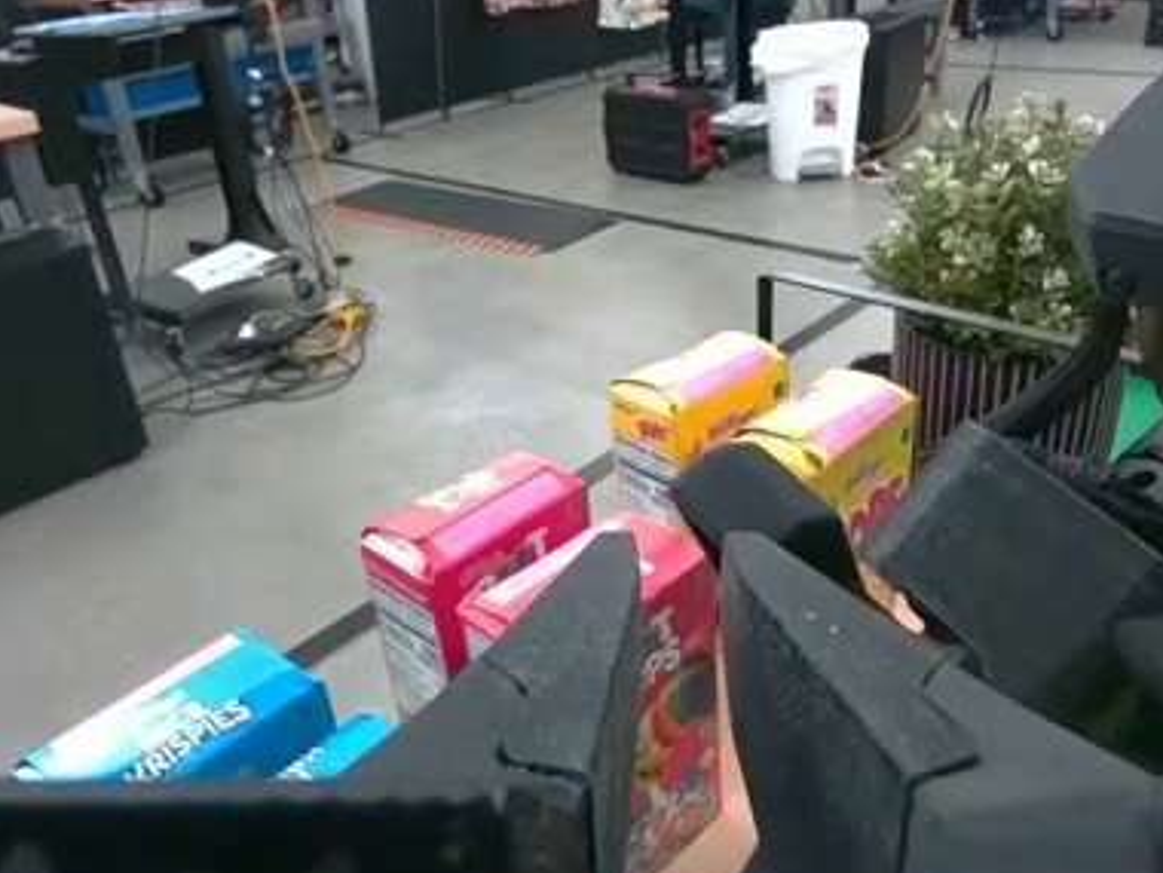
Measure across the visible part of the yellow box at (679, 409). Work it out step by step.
Real span ≈ 8.4 cm
Endpoints: (619, 474), (750, 336)
Span in pixels = √((750 − 619)² + (474 − 336)²) = 190 px
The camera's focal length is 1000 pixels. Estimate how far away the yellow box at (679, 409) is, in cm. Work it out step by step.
Depth = focal length × real span ÷ span in pixels = 1000 × 8.4 ÷ 190 = 44.2 cm
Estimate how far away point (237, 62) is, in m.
3.547
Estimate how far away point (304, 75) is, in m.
5.194
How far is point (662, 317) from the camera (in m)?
3.015
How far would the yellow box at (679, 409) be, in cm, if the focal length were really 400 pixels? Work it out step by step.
Depth = focal length × real span ÷ span in pixels = 400 × 8.4 ÷ 190 = 17.7 cm
